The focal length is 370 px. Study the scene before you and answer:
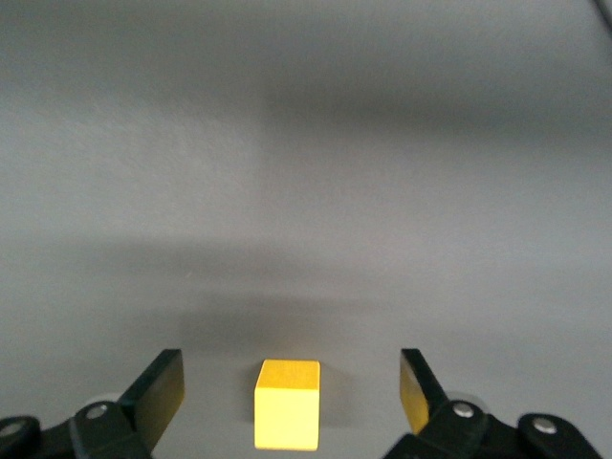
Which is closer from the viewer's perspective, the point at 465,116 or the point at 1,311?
the point at 465,116

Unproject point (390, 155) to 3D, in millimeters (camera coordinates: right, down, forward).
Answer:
(68, -63, 308)

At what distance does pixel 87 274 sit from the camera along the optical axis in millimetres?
322

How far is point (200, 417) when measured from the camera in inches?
13.19

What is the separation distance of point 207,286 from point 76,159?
154mm

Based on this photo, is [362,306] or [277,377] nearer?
[277,377]

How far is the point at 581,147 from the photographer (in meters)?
0.31

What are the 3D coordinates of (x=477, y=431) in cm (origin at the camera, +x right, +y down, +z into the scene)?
(4.4, 5.2, 9.6)

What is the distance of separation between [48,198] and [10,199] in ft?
0.11

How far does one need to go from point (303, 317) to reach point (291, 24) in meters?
0.24

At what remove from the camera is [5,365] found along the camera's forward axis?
0.33m

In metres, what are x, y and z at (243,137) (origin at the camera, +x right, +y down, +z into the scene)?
(-0.054, -0.078, 0.308)

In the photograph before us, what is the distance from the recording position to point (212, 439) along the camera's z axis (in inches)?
13.28

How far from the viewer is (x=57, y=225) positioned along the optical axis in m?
0.32

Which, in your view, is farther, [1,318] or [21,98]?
[1,318]

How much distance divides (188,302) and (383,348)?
176 mm

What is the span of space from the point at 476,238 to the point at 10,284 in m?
0.41

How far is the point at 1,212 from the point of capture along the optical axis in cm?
31.7

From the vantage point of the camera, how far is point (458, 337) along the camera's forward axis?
0.32 meters

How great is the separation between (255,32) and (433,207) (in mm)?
205

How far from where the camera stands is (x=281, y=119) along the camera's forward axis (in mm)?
306
